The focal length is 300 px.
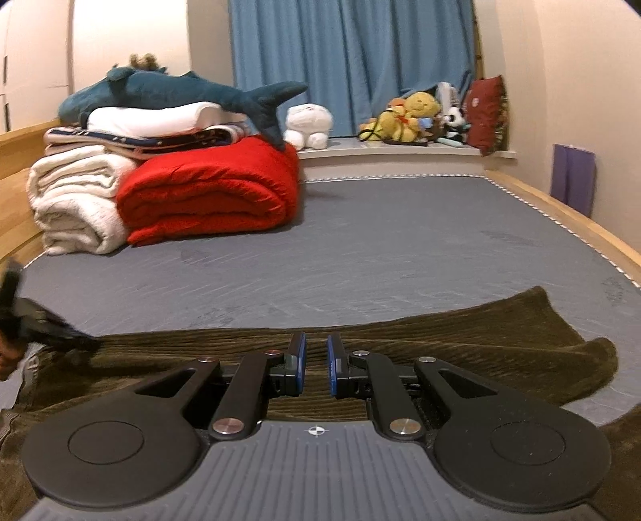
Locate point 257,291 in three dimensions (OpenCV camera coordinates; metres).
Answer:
(-0.117, 0.036, 0.550)

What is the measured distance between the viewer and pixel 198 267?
2.211 feet

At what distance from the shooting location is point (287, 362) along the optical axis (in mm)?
99

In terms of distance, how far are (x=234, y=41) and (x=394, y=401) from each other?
2.130 m

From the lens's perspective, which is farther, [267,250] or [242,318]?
[267,250]

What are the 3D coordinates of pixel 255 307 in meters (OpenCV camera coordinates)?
(-0.110, 0.060, 0.503)

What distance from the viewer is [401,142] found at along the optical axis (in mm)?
1268

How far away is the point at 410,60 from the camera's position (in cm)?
154.6

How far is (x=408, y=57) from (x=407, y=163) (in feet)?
3.246

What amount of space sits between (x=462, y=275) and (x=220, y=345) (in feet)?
1.429

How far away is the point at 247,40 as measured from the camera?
1472 mm

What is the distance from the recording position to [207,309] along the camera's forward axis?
19.98 inches

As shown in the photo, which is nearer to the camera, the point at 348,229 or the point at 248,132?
the point at 348,229

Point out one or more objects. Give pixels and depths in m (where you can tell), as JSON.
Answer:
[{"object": "rolled white blanket", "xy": [72, 200], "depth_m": 0.754}, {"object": "mattress", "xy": [381, 249], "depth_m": 0.659}, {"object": "pants", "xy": [460, 348]}, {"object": "plush shark", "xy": [180, 95], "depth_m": 0.823}, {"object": "folded red quilt", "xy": [212, 192], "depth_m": 0.755}]

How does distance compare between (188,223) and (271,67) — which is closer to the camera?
(188,223)

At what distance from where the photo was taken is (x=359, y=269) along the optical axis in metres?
0.588

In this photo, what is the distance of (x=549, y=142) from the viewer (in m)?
1.063

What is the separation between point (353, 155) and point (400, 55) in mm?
1023
